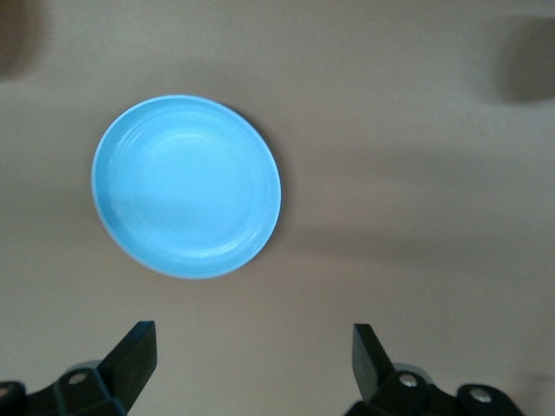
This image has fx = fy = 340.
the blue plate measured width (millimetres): 199
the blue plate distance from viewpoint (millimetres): 370
